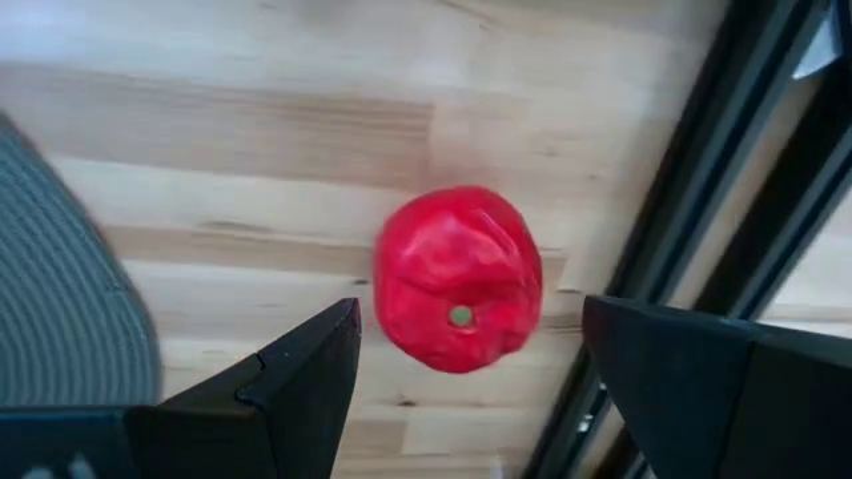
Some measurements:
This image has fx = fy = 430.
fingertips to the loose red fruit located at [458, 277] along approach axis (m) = 0.027
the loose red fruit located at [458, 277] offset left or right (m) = left 0.003
